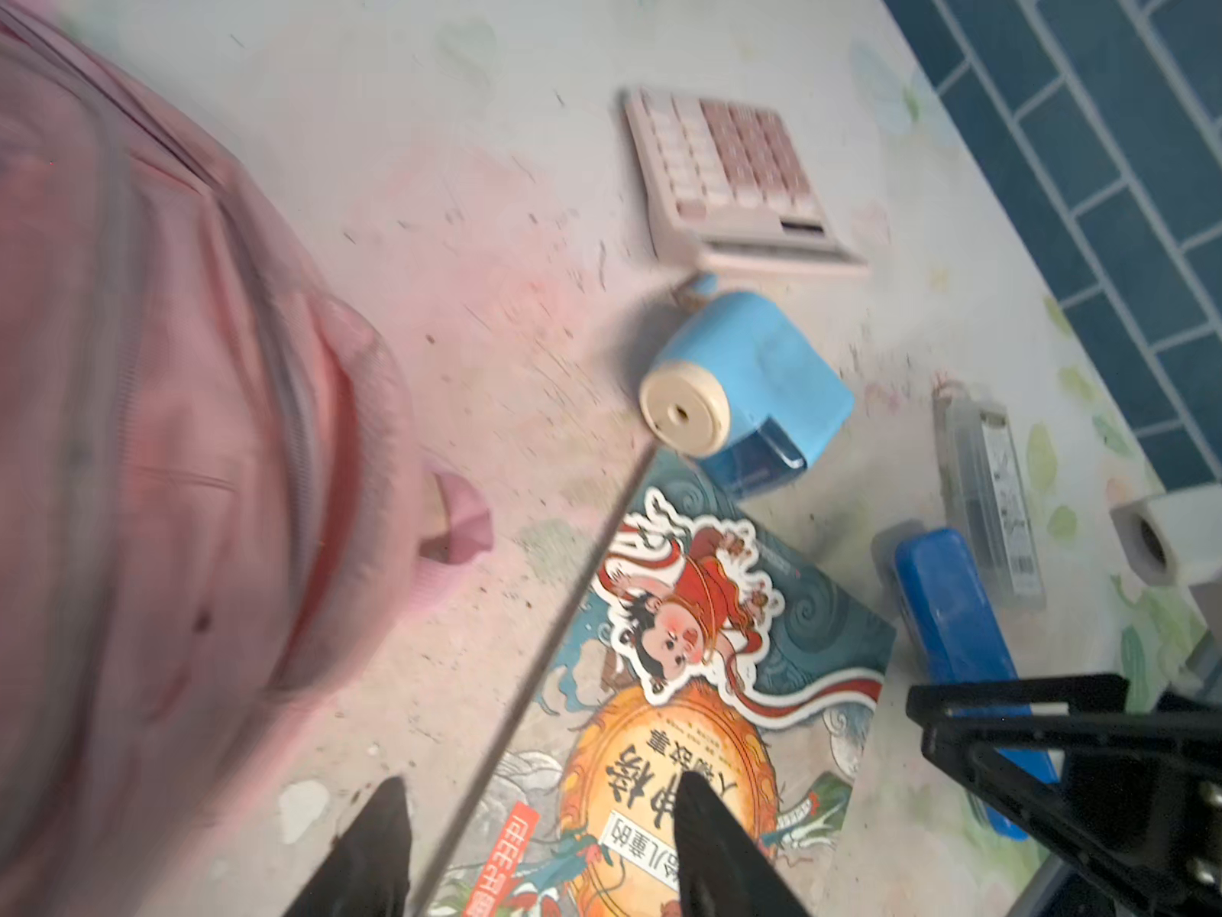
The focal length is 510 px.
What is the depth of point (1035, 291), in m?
0.416
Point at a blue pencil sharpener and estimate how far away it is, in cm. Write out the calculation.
Location: (743, 399)
Edges: (678, 332), (811, 464)
Size in the image = √((811 − 678)² + (464 − 332)²) = 187 px
True size ≈ 8.5 cm
Depth = focal length × true size / size in the image = 510 × 8.5 / 187 = 23.2 cm
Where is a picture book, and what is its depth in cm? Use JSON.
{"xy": [718, 663], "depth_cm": 26.3}
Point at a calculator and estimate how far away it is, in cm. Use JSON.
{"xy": [733, 202], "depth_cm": 30.3}
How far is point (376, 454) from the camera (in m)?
0.176
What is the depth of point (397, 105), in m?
0.281
